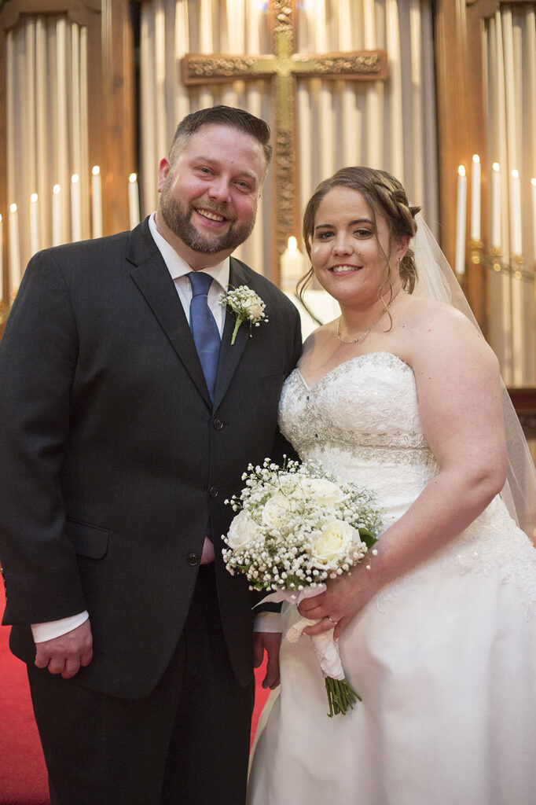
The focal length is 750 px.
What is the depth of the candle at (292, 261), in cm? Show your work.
Edges: (294, 236), (290, 293)
Actual span ≈ 30.0 cm
Span in pixels = √((294 - 290)² + (293 - 236)²) = 57 px
Depth = focal length × actual span / span in pixels = 750 × 30.0 / 57 = 394.7 cm
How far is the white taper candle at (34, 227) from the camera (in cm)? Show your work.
Edges: (33, 192), (35, 253)
Actual span ≈ 36.0 cm
Span in pixels = √((35 - 33)² + (253 - 192)²) = 61 px
Depth = focal length × actual span / span in pixels = 750 × 36.0 / 61 = 442.6 cm
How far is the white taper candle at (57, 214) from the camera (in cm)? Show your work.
Edges: (57, 183), (56, 245)
Actual span ≈ 37.5 cm
Span in pixels = √((57 - 56)² + (245 - 183)²) = 62 px
Depth = focal length × actual span / span in pixels = 750 × 37.5 / 62 = 453.6 cm
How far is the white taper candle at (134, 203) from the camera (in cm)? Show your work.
Edges: (132, 172), (135, 226)
Actual span ≈ 32.9 cm
Span in pixels = √((135 - 132)² + (226 - 172)²) = 54 px
Depth = focal length × actual span / span in pixels = 750 × 32.9 / 54 = 456.9 cm
